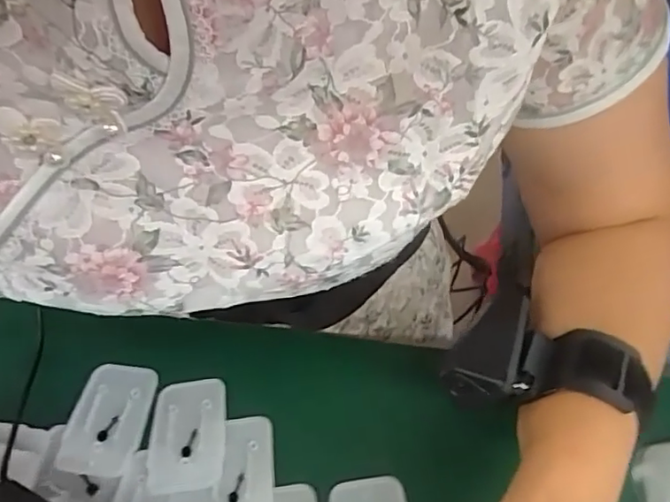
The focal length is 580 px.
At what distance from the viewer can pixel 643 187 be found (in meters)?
0.30

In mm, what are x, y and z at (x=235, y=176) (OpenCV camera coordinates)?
(-42, -31, 248)

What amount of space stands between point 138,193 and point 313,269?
0.272 ft

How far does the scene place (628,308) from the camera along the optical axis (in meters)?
0.28

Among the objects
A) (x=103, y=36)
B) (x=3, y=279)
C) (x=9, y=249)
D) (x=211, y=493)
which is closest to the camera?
(x=103, y=36)

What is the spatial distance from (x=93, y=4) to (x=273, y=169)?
0.09m

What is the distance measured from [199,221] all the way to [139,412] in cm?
16.6

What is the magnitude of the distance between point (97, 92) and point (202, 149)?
1.85 inches

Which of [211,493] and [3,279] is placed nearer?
[3,279]

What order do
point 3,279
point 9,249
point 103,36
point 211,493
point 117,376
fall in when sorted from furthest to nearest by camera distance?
1. point 117,376
2. point 211,493
3. point 3,279
4. point 9,249
5. point 103,36

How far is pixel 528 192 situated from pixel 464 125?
0.13 m

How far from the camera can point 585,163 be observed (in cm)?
30.1

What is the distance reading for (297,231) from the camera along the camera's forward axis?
25.9cm

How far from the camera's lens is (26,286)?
0.26m

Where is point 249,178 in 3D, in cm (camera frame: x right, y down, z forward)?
(-3.6, -3.1, 24.9)

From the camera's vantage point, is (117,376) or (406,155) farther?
(117,376)

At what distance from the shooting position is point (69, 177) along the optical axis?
0.764ft

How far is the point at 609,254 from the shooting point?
29.6 cm

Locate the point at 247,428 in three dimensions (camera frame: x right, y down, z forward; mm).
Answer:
(-53, 107, 349)

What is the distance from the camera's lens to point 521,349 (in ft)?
0.92

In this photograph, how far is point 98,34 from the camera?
186 mm

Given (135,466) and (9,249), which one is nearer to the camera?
(9,249)
